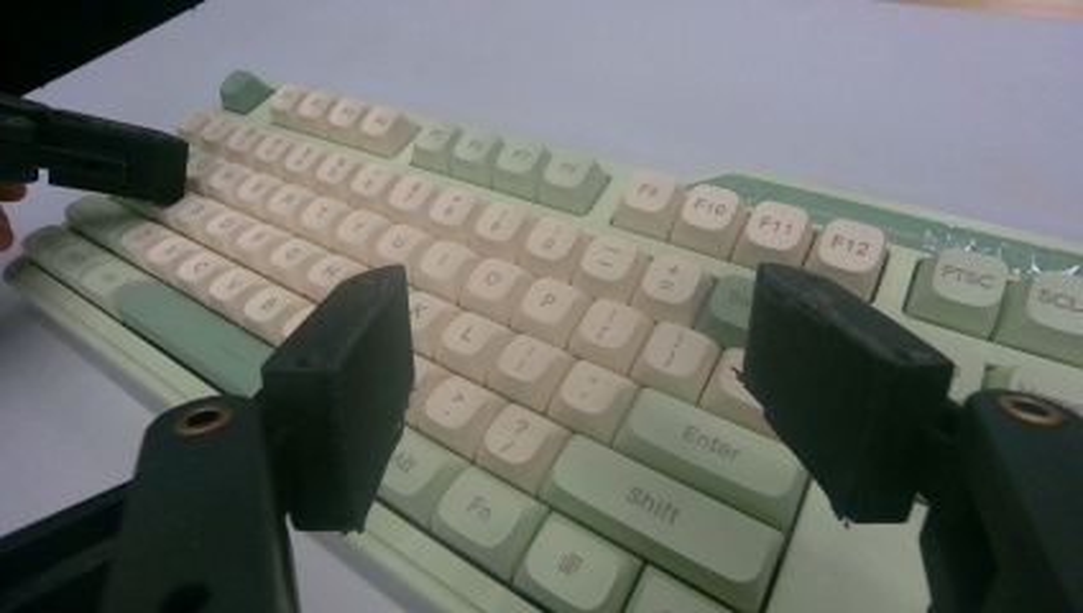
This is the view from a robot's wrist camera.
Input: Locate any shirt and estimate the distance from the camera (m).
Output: not in frame
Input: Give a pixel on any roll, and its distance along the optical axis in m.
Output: not visible
